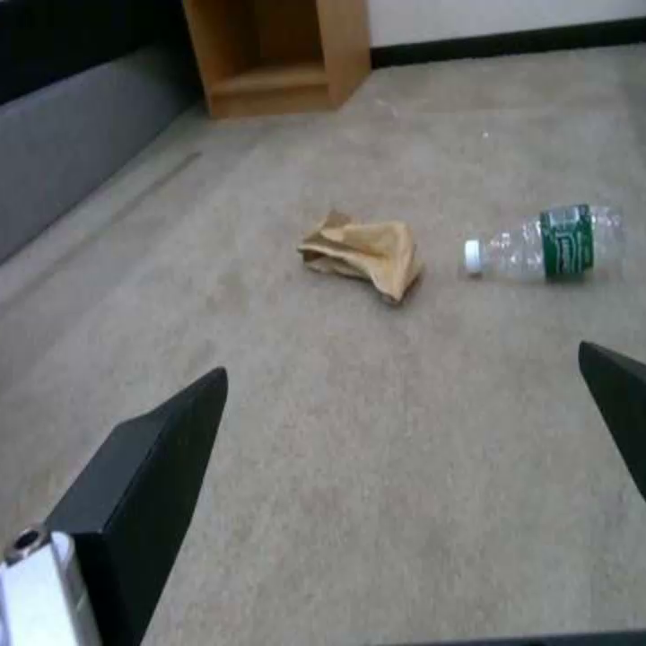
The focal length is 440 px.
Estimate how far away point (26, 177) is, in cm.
86.3
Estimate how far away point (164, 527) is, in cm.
9.1
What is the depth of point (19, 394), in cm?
54.8
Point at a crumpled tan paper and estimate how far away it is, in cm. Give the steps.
Location: (362, 254)
Edge pixels: (314, 228), (420, 271)
Span in pixels = sqrt((420 - 314)^2 + (271 - 228)^2) = 114 px
True span ≈ 15.5 cm
Depth = focal length * true span / span in pixels = 440 * 15.5 / 114 = 59.8 cm
